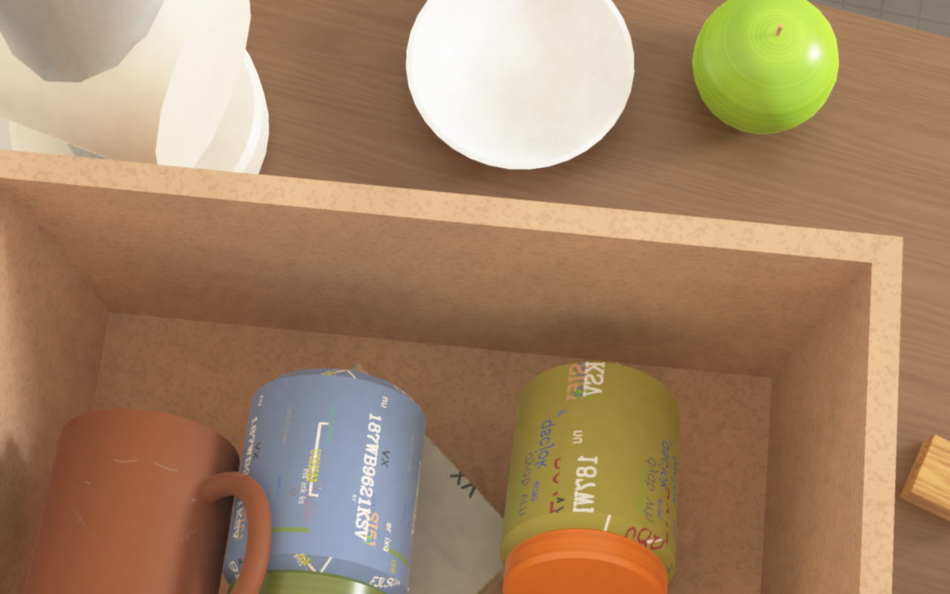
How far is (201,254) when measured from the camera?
72.9cm

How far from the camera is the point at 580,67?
89.4 cm

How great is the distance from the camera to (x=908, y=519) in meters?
0.834

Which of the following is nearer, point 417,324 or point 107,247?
point 107,247

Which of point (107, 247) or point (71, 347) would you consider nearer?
point (107, 247)

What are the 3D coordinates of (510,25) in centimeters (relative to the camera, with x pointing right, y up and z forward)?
(2.0, 15.3, 90.2)

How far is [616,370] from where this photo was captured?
28.95 inches

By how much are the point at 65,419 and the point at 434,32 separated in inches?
11.43

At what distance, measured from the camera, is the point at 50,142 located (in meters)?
0.849

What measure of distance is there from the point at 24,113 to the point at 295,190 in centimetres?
17.6

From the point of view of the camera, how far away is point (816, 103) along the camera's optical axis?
0.845 m

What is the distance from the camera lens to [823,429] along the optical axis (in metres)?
0.704

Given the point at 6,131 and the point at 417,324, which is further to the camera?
the point at 6,131

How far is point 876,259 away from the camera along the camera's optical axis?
641mm

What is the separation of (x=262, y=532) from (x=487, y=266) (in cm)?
15.1

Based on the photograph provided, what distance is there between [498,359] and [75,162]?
28.1 cm

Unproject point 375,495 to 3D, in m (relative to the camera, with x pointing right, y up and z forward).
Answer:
(-0.042, -0.084, 0.674)
